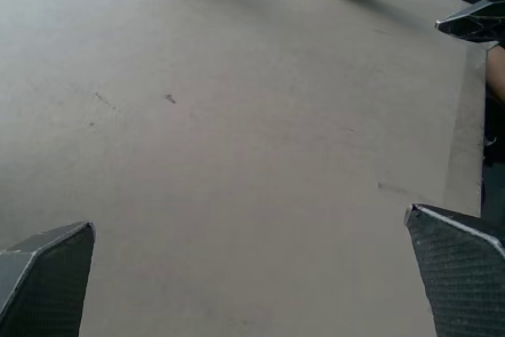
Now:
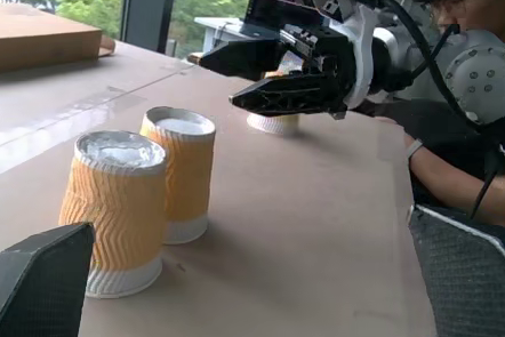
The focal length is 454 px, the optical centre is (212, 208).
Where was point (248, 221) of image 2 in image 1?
[271, 65]
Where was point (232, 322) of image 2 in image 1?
[220, 163]
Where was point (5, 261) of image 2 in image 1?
on the gripper
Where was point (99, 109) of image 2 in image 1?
out of view
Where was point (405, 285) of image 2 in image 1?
[451, 164]
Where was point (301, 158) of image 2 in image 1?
[355, 18]
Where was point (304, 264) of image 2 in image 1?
[329, 121]
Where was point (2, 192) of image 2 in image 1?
out of view
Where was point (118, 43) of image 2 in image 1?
out of view
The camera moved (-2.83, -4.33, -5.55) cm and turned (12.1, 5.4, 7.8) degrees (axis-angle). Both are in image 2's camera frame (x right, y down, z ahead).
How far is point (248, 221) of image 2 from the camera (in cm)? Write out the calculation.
Match in image 1: (271, 65)
Lens distortion: small
Corrected for the turn = (271, 65) rotated by (-12.1, -5.4, -7.8) degrees = (214, 162)
Disparity in y = 162 - 221 = -59 px
Pixels from centre = 162 - 208 = -46 px
Depth = (focal length · move down - pixels from centre · move ahead) / disparity = (454 · (-4.33) - (-46) · (-5.55)) / (-59) = (-1965.82 - 255.3) / (-59) = -2221.12 / (-59) = 37.6 cm
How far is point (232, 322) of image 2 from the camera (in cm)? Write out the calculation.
Match in image 1: (220, 163)
Lens distortion: small
Corrected for the turn = (220, 163) rotated by (-12.1, -5.4, -7.8) degrees = (177, 261)
Disparity in y = 261 - 322 = -61 px
Pixels from centre = 261 - 208 = 53 px
Depth = (focal length · move down - pixels from centre · move ahead) / disparity = (454 · (-4.33) - 53 · (-5.55)) / (-61) = (-1965.82 - (-294.15)) / (-61) = -1671.67 / (-61) = 27.4 cm
